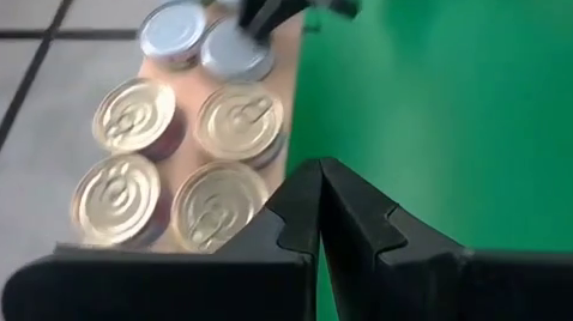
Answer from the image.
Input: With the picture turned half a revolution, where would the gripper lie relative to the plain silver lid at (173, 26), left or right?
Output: left
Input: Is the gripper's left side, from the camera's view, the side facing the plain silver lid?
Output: yes
